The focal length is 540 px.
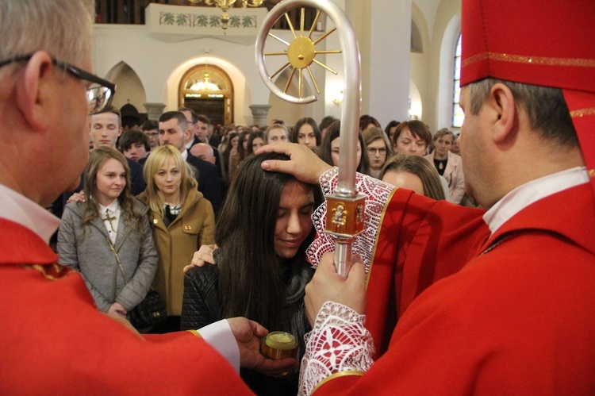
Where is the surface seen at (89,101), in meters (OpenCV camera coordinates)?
(-0.42, -0.19, 1.10)

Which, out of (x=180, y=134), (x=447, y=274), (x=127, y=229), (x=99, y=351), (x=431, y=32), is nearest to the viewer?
(x=99, y=351)

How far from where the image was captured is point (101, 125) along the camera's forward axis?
4.36m

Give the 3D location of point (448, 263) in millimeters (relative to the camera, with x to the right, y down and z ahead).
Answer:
(451, 194, 1620)

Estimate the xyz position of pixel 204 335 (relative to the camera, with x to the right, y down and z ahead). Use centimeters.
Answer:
(-24, 35, 140)

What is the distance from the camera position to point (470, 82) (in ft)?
3.87

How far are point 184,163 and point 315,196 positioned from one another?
6.61 ft

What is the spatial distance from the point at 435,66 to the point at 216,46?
6985 mm

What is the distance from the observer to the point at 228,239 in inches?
81.5

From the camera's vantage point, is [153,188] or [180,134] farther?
[180,134]

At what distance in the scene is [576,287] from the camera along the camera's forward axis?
0.93 meters

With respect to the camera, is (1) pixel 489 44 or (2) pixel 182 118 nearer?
(1) pixel 489 44

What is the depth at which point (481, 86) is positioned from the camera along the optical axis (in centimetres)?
115

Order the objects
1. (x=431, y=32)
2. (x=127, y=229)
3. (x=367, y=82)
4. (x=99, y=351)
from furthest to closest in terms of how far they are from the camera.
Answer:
1. (x=431, y=32)
2. (x=367, y=82)
3. (x=127, y=229)
4. (x=99, y=351)

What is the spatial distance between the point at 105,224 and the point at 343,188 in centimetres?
251

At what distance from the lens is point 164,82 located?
16391 mm

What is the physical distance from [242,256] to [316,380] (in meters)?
0.86

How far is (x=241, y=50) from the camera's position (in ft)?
55.3

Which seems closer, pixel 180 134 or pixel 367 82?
pixel 180 134

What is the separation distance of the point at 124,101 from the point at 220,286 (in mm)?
18220

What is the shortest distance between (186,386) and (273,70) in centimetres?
1522

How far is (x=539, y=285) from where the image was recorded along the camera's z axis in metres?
0.94

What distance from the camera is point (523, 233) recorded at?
41.9 inches
